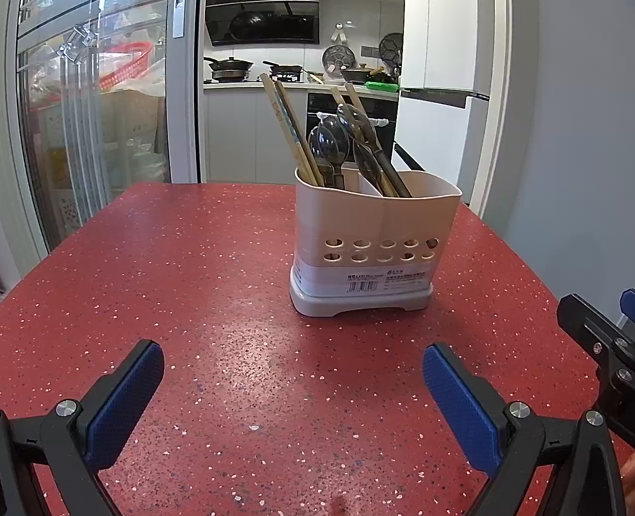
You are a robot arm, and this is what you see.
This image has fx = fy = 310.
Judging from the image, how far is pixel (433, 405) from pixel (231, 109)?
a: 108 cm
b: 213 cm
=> b
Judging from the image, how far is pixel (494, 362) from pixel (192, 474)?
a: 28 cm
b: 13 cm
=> a
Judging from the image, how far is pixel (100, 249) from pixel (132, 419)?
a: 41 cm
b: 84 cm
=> a
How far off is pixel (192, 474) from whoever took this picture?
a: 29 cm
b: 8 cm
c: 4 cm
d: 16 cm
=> d
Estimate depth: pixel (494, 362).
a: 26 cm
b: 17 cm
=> a
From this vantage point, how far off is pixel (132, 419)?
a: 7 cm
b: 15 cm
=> a
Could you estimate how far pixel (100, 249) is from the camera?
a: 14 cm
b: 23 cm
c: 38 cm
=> c
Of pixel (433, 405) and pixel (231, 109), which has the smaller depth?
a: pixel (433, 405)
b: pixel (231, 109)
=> a
